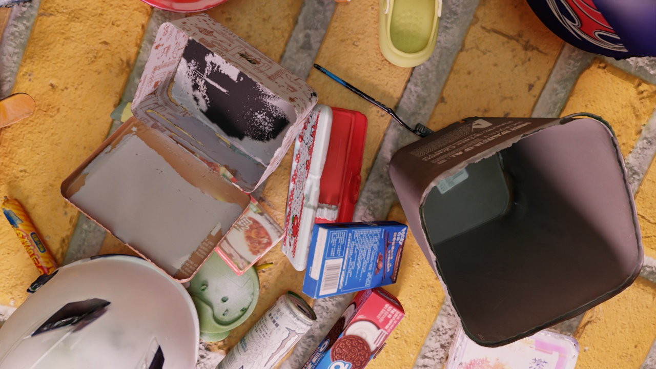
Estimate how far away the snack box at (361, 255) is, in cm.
59.4
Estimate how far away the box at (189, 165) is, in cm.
54.1
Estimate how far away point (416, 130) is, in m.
0.61
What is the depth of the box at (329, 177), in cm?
58.4
